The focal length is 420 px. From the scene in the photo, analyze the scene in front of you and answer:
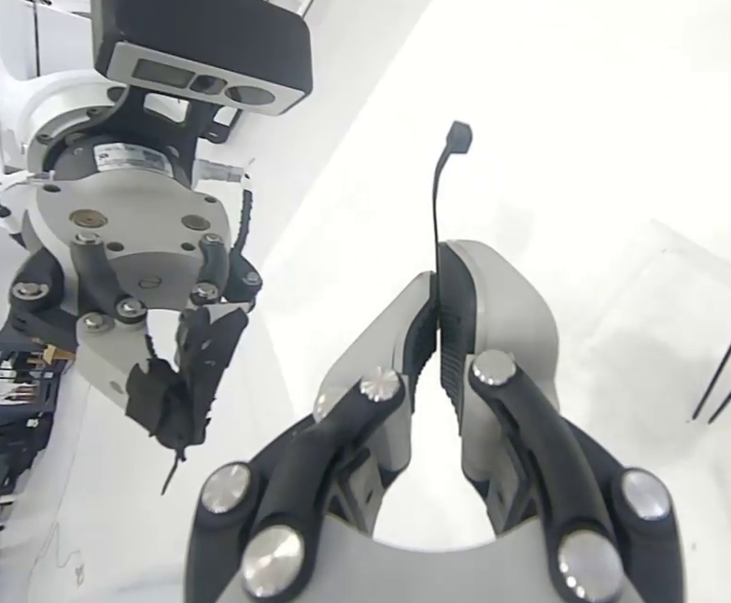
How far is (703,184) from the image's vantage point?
22.6 centimetres

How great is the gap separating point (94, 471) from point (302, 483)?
13.546 ft

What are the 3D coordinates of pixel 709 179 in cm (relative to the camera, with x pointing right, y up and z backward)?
(21.8, 7.7, -22.3)

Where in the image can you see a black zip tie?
(459, 138)

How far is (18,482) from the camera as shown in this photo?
4.858 metres

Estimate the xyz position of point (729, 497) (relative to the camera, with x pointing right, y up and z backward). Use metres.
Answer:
(0.195, -0.105, -0.200)

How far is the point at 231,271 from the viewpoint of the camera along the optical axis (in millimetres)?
211

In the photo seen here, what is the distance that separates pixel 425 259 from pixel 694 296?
23.4 centimetres

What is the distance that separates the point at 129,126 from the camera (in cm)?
22.5

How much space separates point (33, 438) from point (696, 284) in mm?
5728

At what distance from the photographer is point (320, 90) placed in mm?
2141

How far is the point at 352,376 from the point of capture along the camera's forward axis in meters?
0.090

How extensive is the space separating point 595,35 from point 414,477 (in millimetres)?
402

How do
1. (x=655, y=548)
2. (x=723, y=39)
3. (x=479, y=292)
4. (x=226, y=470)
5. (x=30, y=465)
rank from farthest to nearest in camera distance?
1. (x=30, y=465)
2. (x=723, y=39)
3. (x=479, y=292)
4. (x=226, y=470)
5. (x=655, y=548)

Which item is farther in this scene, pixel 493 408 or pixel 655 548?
pixel 493 408

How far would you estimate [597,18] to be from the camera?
0.299m

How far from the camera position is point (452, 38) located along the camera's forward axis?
1.428ft

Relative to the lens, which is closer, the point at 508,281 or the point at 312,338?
the point at 508,281

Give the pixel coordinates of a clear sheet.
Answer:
(642, 312)
